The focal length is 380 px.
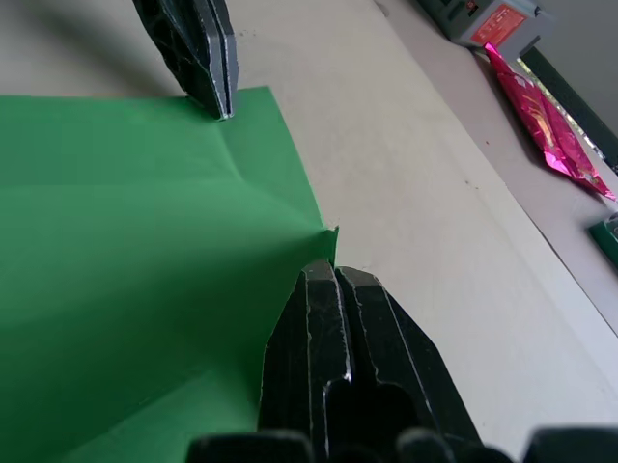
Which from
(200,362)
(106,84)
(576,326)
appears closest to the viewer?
(200,362)

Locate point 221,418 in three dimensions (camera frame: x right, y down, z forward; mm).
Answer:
(-24, 51, 101)

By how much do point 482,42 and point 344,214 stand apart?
392mm

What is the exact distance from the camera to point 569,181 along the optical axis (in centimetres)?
39.0

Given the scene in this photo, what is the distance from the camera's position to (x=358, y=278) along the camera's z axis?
8.2cm

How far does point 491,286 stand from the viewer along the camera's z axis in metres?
0.210

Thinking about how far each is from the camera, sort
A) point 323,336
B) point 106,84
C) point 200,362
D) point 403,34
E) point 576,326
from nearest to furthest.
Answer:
point 323,336, point 200,362, point 106,84, point 576,326, point 403,34

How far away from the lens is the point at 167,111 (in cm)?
15.6

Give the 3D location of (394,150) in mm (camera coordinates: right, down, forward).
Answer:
(54, -49, 240)

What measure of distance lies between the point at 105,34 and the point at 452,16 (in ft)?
1.289

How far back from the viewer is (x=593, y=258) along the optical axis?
1.017ft

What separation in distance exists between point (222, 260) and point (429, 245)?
11.9cm

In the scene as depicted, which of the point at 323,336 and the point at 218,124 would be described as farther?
the point at 218,124

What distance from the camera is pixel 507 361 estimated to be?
7.18 inches

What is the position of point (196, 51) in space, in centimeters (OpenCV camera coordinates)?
(-4.3, -6.7, 14.3)

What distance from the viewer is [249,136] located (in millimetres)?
172

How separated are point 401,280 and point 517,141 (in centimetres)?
27.9

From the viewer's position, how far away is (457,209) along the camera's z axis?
23.8cm

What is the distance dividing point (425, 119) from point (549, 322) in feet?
0.531

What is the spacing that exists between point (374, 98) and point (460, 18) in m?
0.244

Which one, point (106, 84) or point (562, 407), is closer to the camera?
point (106, 84)

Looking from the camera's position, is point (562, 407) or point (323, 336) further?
point (562, 407)

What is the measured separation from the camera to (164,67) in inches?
6.69
